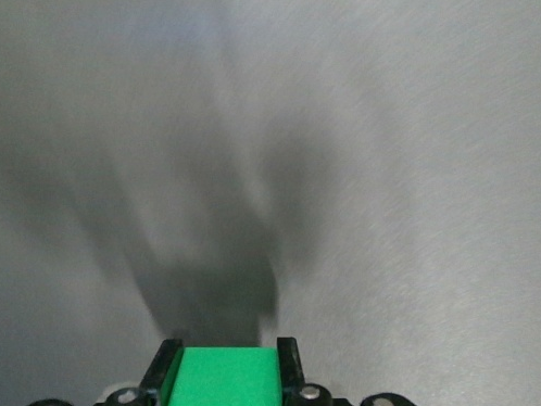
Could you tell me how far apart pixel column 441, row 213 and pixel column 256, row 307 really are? About 0.080 m, straight-line.
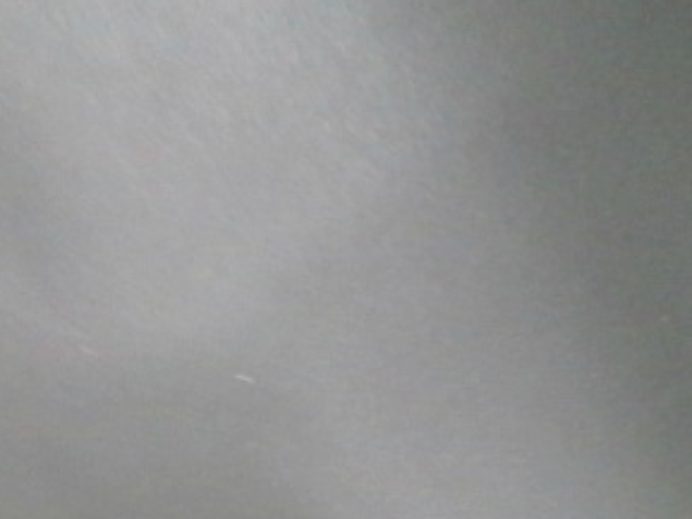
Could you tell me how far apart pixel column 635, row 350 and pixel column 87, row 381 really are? About 0.172 m, straight-line.
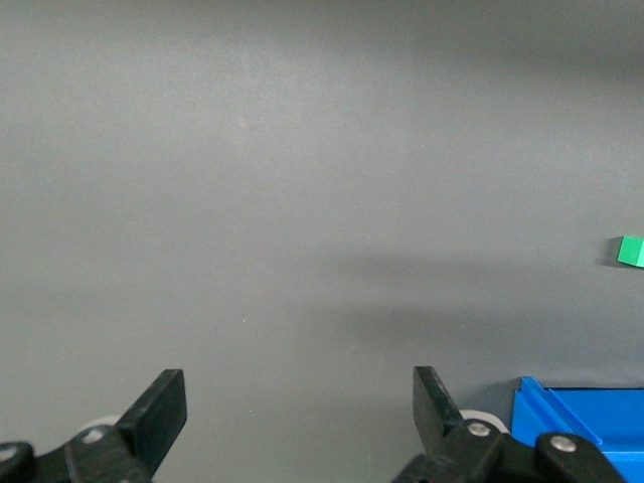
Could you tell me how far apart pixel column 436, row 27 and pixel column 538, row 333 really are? About 0.430 m, straight-line.
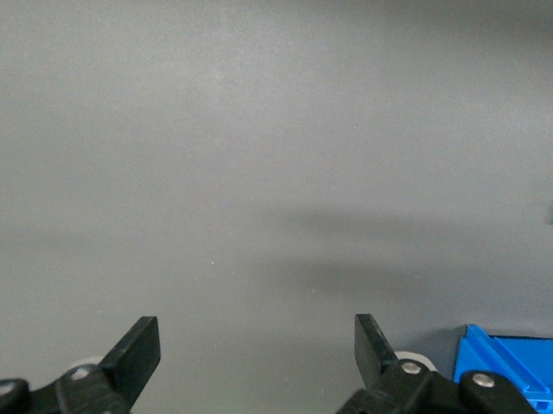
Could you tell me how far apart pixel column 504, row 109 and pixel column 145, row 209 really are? About 0.517 m, straight-line.
